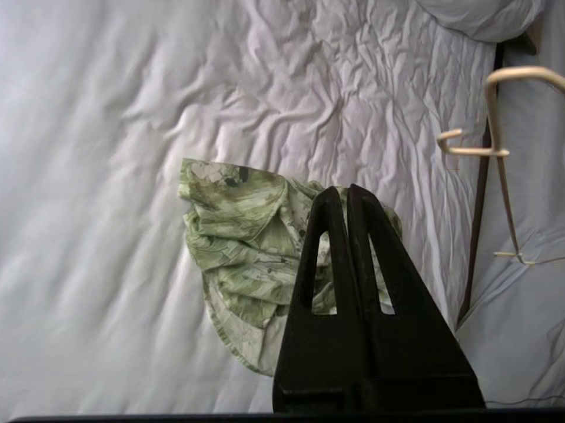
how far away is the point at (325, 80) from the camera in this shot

I'd estimate 0.740 m.

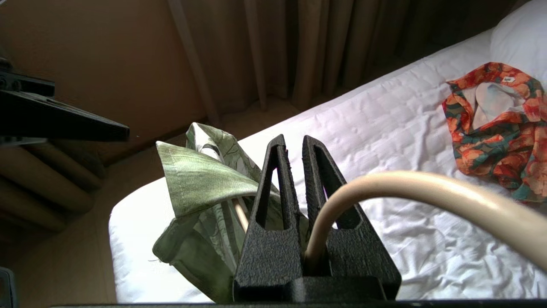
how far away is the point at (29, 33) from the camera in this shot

I'd estimate 1.037 m.

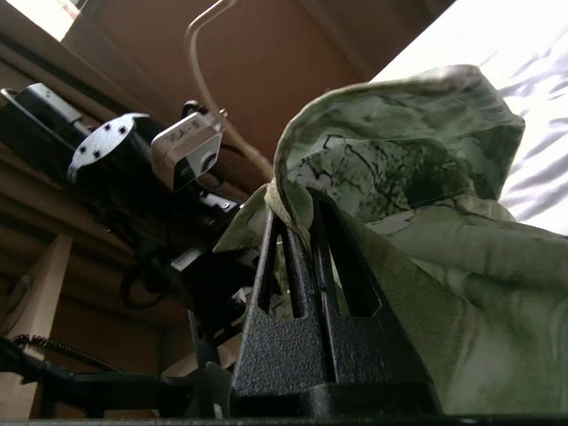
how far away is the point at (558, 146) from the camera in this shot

I'd estimate 0.463 m.

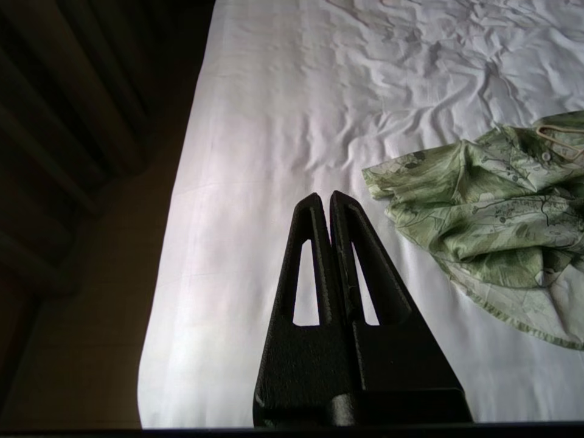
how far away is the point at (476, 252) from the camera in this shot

I'd estimate 0.493 m.

